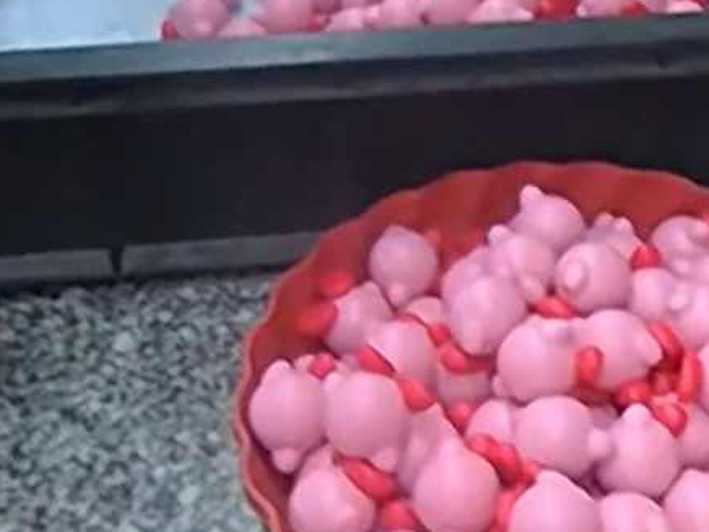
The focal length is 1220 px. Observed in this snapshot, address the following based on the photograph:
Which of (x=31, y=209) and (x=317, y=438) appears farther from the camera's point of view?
(x=31, y=209)

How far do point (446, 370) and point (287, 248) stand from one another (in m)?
0.135

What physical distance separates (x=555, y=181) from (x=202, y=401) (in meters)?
0.173

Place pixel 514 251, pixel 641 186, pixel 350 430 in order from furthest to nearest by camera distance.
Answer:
pixel 641 186 > pixel 514 251 > pixel 350 430

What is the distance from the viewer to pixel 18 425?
516 millimetres

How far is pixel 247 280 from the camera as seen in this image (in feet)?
1.857

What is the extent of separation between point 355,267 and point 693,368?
149 millimetres

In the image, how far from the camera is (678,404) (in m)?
0.410

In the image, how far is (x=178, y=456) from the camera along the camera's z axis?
1.643ft

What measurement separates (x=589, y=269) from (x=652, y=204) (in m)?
0.087

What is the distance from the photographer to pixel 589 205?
0.524 m

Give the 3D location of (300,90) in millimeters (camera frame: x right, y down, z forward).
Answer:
(-21, -70, 495)

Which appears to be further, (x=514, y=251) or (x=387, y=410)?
(x=514, y=251)

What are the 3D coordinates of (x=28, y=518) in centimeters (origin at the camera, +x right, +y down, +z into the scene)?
(-11.8, 9.3, 48.4)

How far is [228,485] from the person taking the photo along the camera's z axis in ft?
1.604

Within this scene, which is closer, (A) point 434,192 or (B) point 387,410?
(B) point 387,410

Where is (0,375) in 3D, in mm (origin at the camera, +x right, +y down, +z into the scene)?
(-142, 44, 534)

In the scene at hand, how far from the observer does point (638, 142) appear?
1.830 feet

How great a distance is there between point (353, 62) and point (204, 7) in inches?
9.14

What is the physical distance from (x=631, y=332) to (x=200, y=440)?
182 mm

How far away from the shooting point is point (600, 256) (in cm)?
45.7

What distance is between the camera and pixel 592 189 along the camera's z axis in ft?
1.712

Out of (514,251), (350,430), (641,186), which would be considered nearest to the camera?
(350,430)
